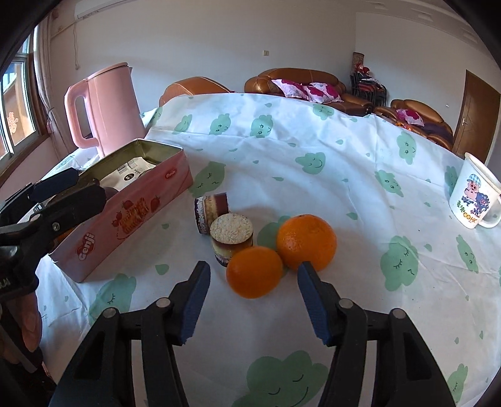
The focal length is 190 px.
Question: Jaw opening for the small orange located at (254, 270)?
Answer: 3.8 cm

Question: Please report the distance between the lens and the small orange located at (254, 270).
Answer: 11.8 cm

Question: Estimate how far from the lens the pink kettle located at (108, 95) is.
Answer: 26.5 cm

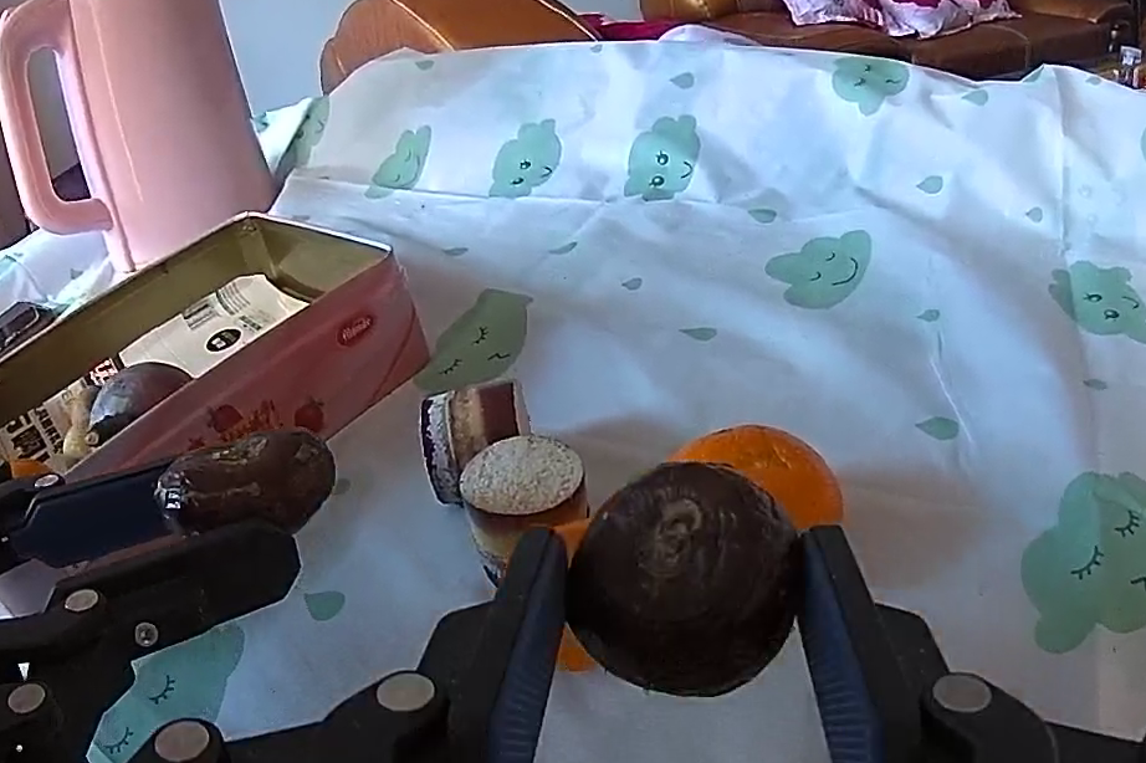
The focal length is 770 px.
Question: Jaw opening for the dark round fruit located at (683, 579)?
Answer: 3.6 cm

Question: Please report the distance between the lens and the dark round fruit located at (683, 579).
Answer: 11.0 cm

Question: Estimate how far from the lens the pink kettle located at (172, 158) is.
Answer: 41.7 cm

